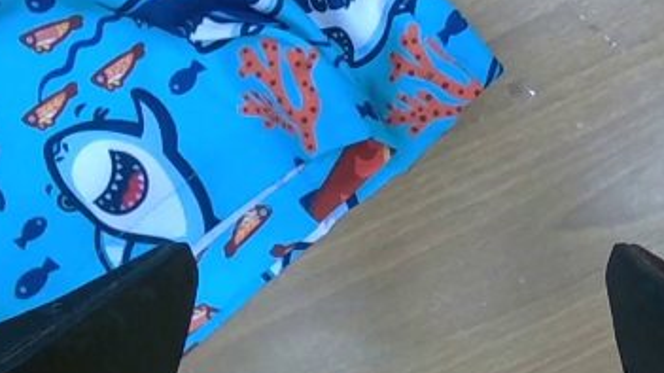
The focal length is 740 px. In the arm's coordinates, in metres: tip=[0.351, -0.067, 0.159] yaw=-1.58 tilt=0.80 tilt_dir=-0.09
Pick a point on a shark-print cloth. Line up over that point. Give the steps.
Shark-print cloth: pixel (104, 46)
Where the gripper would land: (385, 189)
Offset right in the picture ≈ -0.102 m
Offset up in the picture ≈ 0.054 m
Picture right, in the arm's axes = (cos(yaw), sin(yaw)) = (cos(-1.58), sin(-1.58)) = (-0.009, -1.000)
Picture up, in the arm's axes = (-sin(yaw), cos(yaw)) = (1.000, -0.009)
Move = offset right × picture right + offset up × picture up = -0.102 × (-0.009, -1.000) + 0.054 × (1.000, -0.009) = (0.055, 0.102) m
New position = tip + move = (0.351, -0.067) + (0.055, 0.102) = (0.406, 0.035) m
Distance to move = √(0.055² + 0.102²) = 0.116 m
Lined up before moving (within 0.02 m)? 0.116 ≥ 0.02, so no
